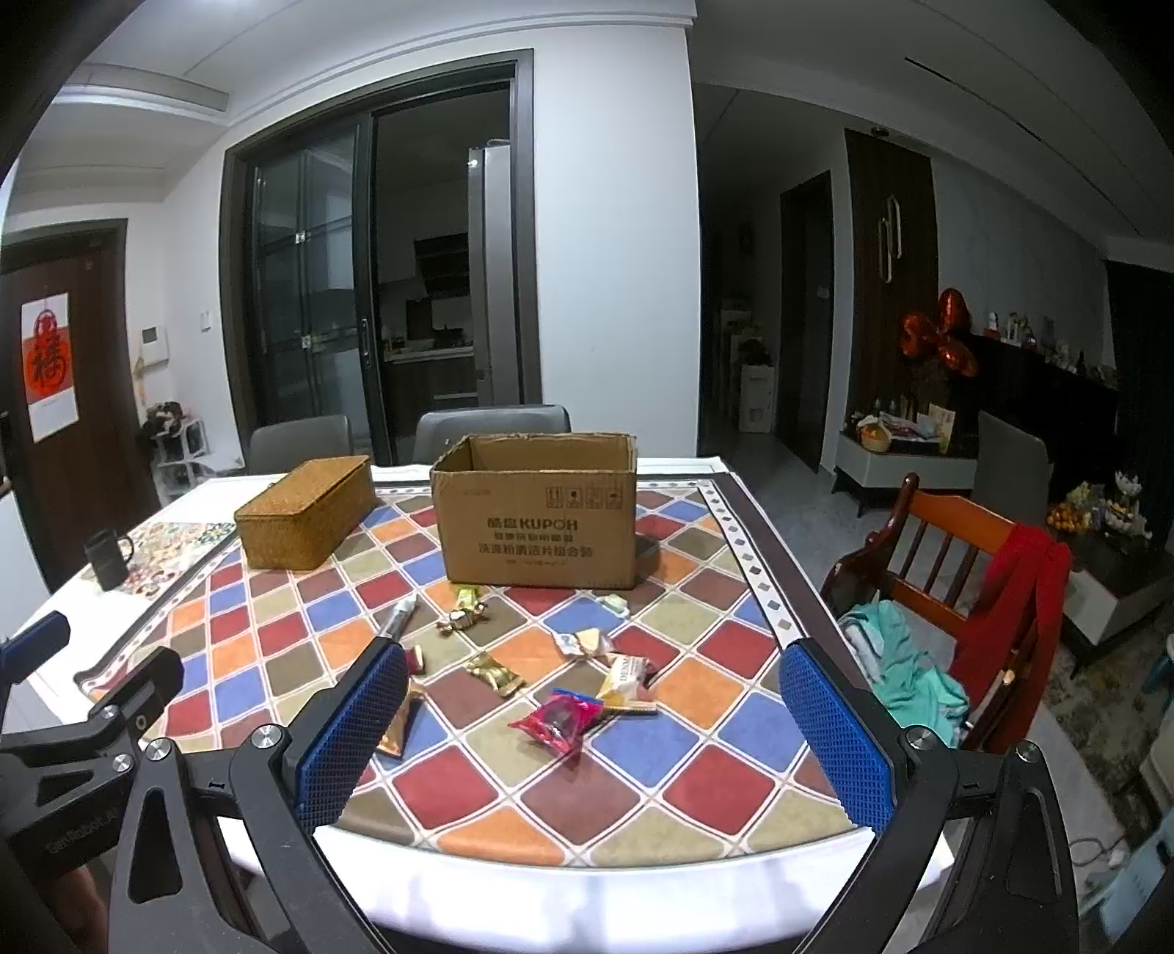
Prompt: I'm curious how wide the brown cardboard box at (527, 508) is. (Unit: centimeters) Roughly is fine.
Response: Roughly 23 cm

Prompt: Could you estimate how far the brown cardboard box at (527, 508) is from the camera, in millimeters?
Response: Roughly 489 mm

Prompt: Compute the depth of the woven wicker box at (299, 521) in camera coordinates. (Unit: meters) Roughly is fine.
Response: Roughly 0.54 m

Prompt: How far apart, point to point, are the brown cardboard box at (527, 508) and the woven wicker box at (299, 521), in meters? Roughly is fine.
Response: Roughly 0.35 m

